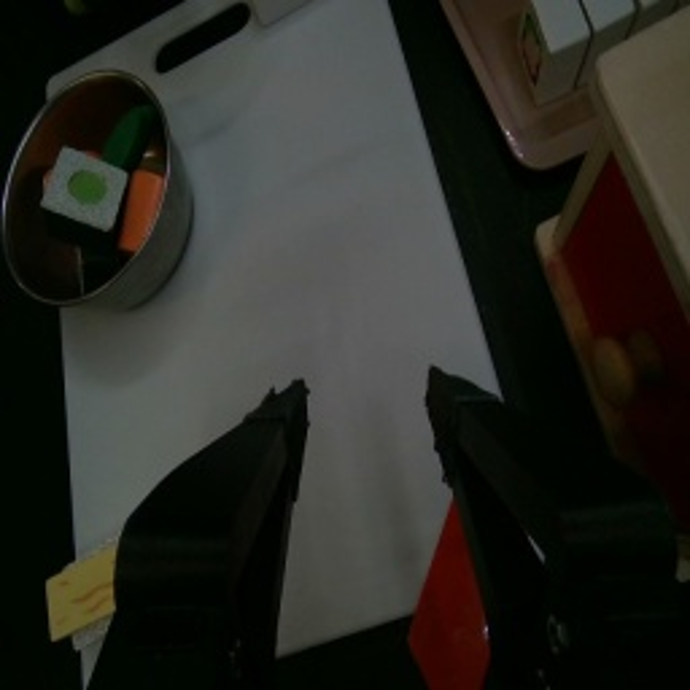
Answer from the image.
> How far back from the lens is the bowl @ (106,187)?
0.258 m
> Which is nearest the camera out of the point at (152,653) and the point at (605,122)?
the point at (152,653)
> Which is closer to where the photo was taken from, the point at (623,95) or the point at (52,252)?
the point at (623,95)
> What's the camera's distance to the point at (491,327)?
0.239 m
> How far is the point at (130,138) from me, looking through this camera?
0.266 m
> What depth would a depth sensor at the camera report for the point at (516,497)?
0.087 m
